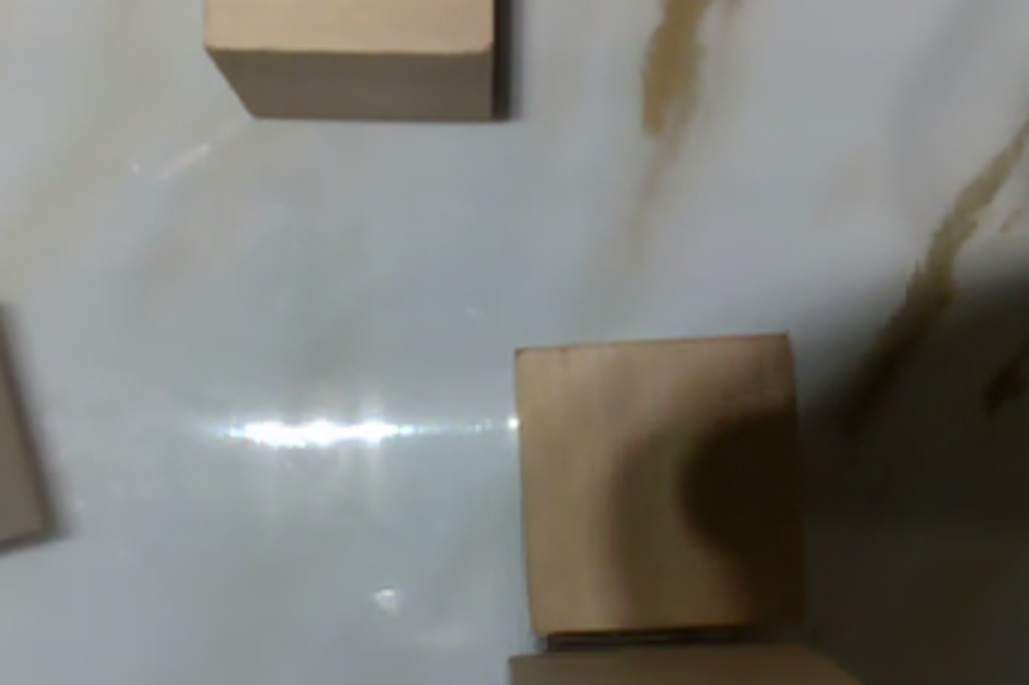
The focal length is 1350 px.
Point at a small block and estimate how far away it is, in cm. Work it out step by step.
Pixel: (656, 420)
Edge pixels: (654, 341), (668, 628)
Span in pixels = √((668 − 654)² + (628 − 341)²) = 287 px
Actual span ≈ 5.0 cm
Depth = focal length × actual span ÷ span in pixels = 1350 × 5.0 ÷ 287 = 23.5 cm
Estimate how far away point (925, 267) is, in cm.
28.0
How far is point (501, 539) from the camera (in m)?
0.283
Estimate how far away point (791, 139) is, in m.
0.280
